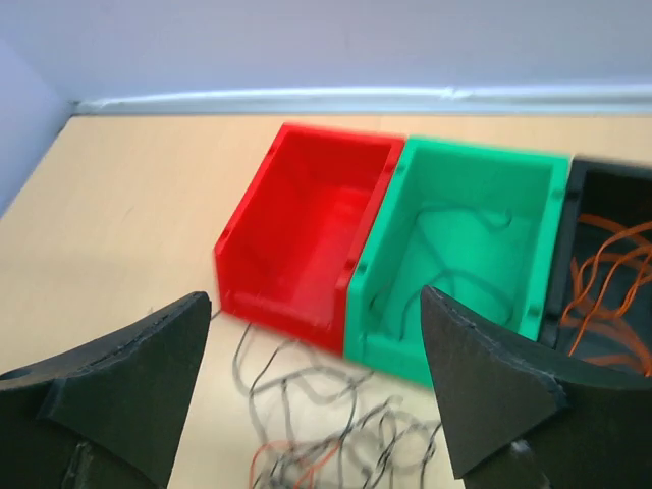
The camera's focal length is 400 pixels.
closest to lens, the spot at 593,335 or the spot at 140,379	the spot at 140,379
camera distance difference the spot at 126,165 vs the spot at 513,62	4.9 in
closer to viewer the spot at 95,149 vs the spot at 185,182	the spot at 185,182
